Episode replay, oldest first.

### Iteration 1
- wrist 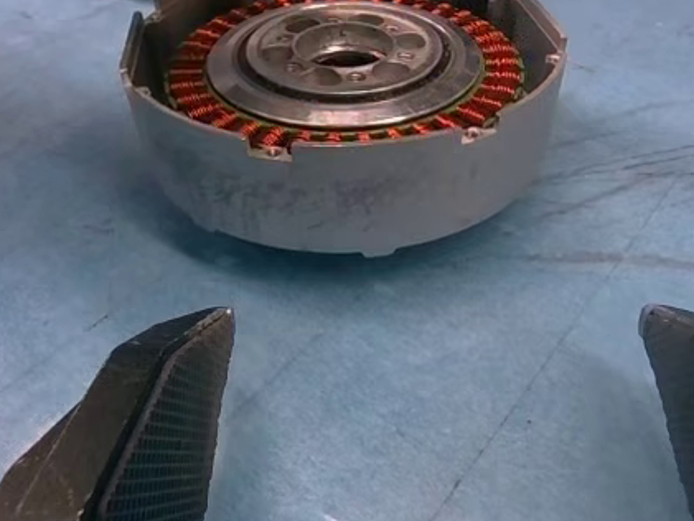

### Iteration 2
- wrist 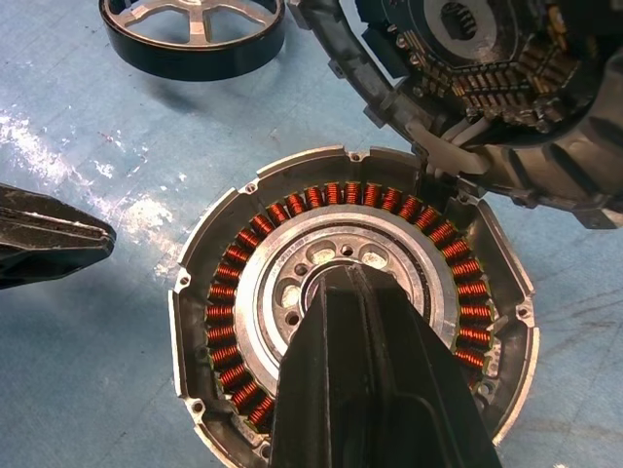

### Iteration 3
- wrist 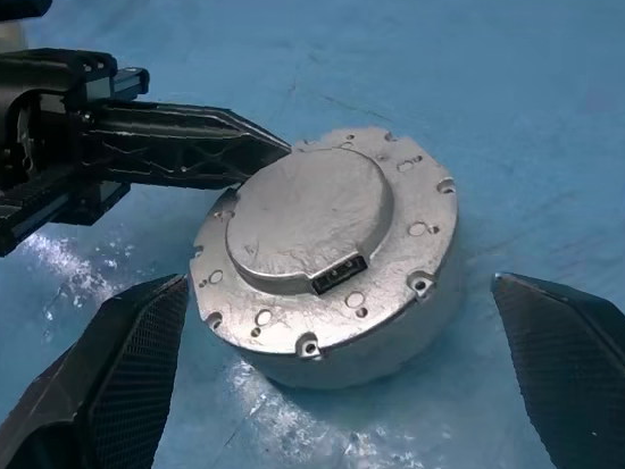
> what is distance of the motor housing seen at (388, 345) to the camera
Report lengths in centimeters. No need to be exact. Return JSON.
{"result_cm": 13}
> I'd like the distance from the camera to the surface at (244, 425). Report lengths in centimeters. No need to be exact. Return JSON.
{"result_cm": 15}
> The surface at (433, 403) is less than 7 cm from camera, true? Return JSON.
{"result": false}
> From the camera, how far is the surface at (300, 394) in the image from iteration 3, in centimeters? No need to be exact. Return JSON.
{"result_cm": 16}
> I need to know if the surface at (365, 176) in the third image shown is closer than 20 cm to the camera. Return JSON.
{"result": true}
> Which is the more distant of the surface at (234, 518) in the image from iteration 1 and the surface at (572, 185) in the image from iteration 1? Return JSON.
{"result": "surface at (572, 185) in the image from iteration 1"}
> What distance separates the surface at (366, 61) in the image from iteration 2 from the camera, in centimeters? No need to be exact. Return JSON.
{"result_cm": 10}
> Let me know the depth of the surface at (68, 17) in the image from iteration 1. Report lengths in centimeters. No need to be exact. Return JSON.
{"result_cm": 23}
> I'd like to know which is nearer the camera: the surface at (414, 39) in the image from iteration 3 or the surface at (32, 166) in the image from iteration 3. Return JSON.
{"result": "surface at (32, 166) in the image from iteration 3"}
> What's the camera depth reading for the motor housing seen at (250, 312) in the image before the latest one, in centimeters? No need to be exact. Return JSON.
{"result_cm": 11}
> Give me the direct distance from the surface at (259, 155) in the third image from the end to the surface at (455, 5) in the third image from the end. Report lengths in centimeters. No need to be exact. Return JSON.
{"result_cm": 9}
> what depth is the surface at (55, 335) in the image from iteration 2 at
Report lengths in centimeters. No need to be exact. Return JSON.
{"result_cm": 15}
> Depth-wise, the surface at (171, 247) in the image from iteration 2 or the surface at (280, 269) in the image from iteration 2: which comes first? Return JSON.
{"result": "surface at (280, 269) in the image from iteration 2"}
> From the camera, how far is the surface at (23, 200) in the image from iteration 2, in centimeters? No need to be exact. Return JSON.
{"result_cm": 11}
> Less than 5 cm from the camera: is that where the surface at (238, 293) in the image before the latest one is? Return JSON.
{"result": false}
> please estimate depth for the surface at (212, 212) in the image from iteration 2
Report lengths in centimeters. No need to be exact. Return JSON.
{"result_cm": 12}
